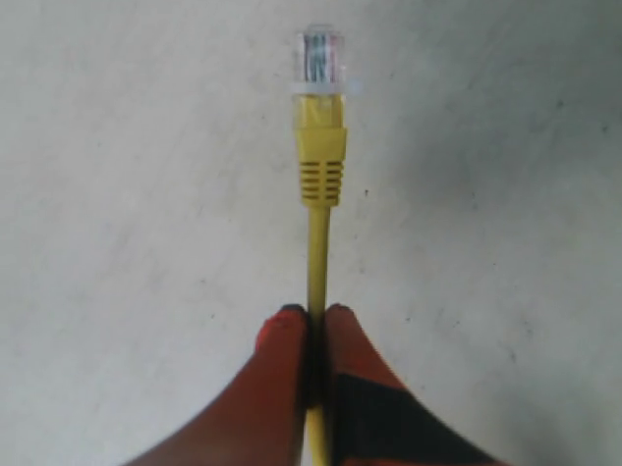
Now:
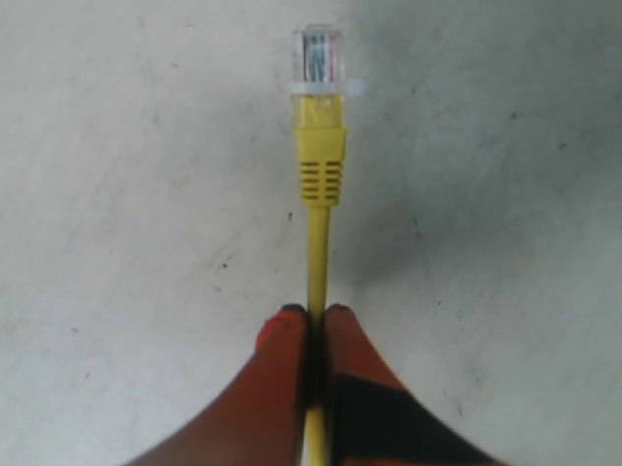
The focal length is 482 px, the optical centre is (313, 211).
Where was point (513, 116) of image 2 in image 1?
[558, 104]
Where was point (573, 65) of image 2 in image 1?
[613, 57]
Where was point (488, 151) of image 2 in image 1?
[536, 135]
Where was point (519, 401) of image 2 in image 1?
[567, 352]
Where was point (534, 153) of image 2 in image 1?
[578, 135]
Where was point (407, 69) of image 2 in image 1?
[462, 68]
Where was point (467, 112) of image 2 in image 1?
[516, 102]
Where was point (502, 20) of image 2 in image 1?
[547, 21]
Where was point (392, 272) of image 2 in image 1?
[451, 239]
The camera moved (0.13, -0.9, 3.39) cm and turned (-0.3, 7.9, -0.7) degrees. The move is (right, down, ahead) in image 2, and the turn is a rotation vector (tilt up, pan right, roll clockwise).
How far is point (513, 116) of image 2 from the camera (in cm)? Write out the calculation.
In image 1: (558, 104)
Lens distortion: small
With the camera's turn undone = (558, 104) rotated by (0.3, -7.9, 0.7) degrees = (481, 110)
Disparity in x = 481 - 513 = -32 px
Pixels from centre = 481 - 313 = 168 px
Depth = (focal length * move right - pixels from centre * move ahead) / disparity = (482 * 0.13 - 168 * 3.39) / (-32) = (62.66 - 569.52) / (-32) = -506.86 / (-32) = 15.8 cm
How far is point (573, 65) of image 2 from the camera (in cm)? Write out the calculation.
In image 1: (613, 57)
Lens distortion: small
With the camera's turn undone = (613, 57) rotated by (0.3, -7.9, 0.7) degrees = (530, 68)
Disparity in x = 530 - 573 = -43 px
Pixels from centre = 530 - 313 = 217 px
Depth = (focal length * move right - pixels from centre * move ahead) / disparity = (482 * 0.13 - 217 * 3.39) / (-43) = (62.66 - 735.63) / (-43) = -672.97 / (-43) = 15.7 cm
